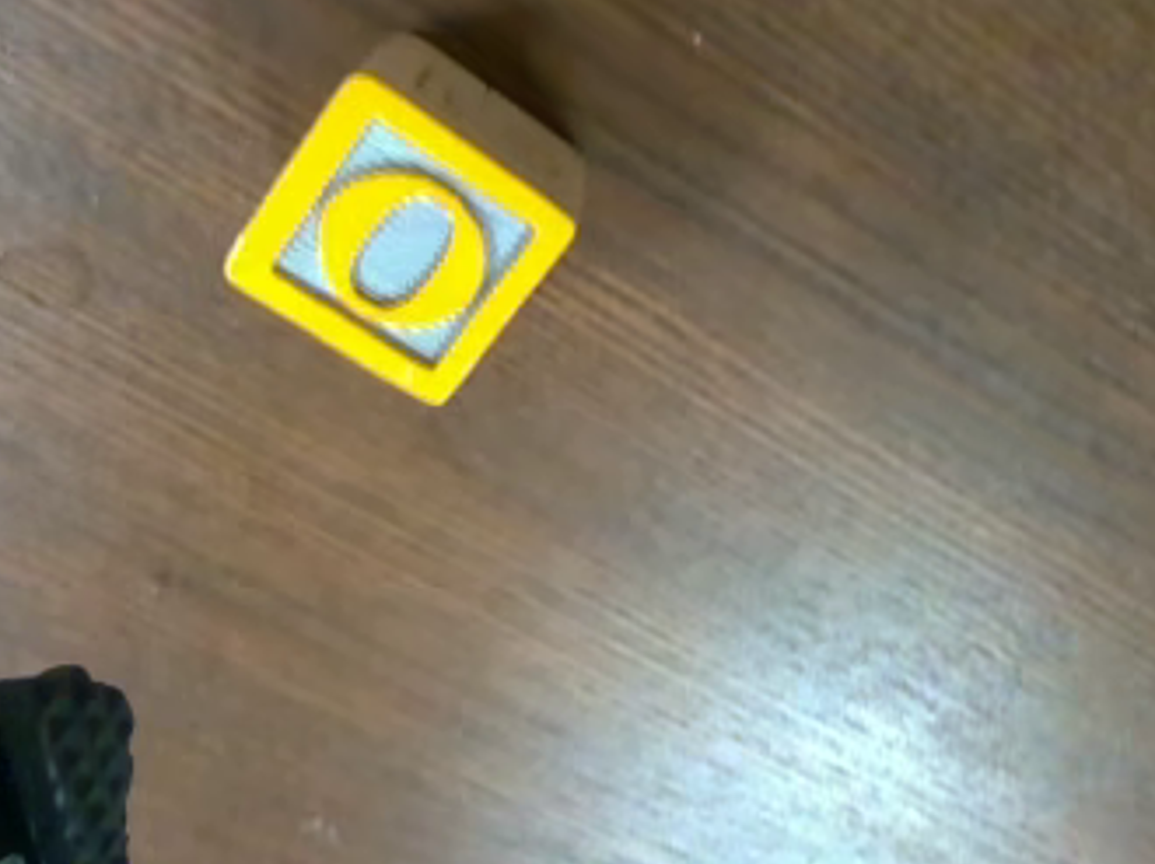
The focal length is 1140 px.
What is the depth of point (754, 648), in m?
0.194
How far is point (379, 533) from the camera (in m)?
0.181
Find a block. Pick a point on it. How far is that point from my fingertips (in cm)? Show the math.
Where the fingertips would meet: pixel (675, 726), depth ≈ 9.5 cm
Block: pixel (411, 232), depth ≈ 13.0 cm
Forward = object depth − fingertip depth = 13.0 − 9.5 = 3.5 cm
Right of the fingertips ≈ -3.1 cm
Down from the fingertips ≈ -4.4 cm
Straight-line distance = √(forward² + right² + down²) = √(3.5² + (-3.1)² + (-4.4)²) = 6.4 cm
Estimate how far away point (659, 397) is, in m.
0.174
